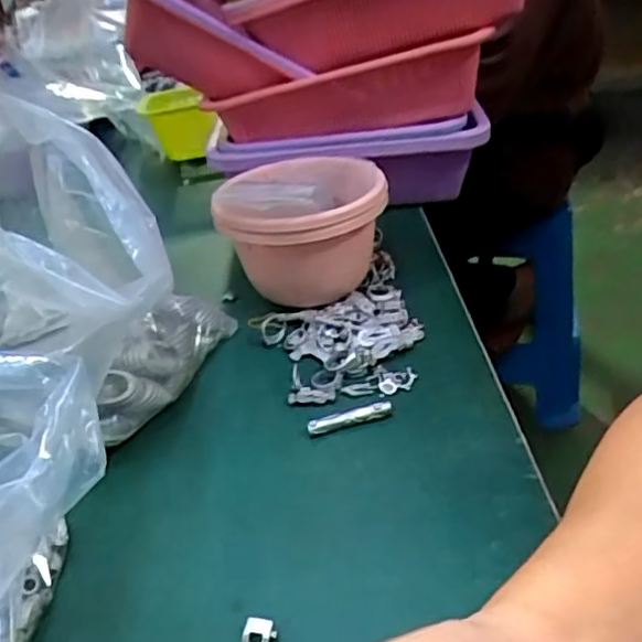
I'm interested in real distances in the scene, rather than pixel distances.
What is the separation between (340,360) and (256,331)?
0.090m

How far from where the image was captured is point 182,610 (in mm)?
366

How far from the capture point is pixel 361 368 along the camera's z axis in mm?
508

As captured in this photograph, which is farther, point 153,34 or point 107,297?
point 153,34

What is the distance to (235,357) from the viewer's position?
1.801 feet

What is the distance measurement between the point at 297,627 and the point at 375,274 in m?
0.340

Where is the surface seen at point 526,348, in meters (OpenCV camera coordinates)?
(0.418, 0.055, 1.344)

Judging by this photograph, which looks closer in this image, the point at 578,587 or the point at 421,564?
the point at 578,587

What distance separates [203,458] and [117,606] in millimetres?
118

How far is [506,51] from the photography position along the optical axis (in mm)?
821

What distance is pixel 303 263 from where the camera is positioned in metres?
0.546

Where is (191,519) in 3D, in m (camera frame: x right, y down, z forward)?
(-0.083, 0.127, 0.424)

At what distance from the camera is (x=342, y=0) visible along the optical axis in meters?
0.549

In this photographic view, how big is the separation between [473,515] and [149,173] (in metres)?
0.700

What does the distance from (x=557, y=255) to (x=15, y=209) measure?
3.311ft

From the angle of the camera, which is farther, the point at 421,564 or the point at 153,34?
the point at 153,34

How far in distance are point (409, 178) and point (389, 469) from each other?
354mm

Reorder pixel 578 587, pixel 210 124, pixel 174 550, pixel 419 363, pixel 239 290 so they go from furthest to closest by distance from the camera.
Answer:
pixel 210 124 → pixel 239 290 → pixel 419 363 → pixel 174 550 → pixel 578 587

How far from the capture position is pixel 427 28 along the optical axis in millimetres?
582

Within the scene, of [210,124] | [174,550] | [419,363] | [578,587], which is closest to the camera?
[578,587]

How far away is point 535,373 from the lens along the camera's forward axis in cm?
136.5

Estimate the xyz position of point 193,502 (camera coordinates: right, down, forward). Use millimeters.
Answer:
(-84, 120, 436)

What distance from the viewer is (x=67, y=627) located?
1.184 feet
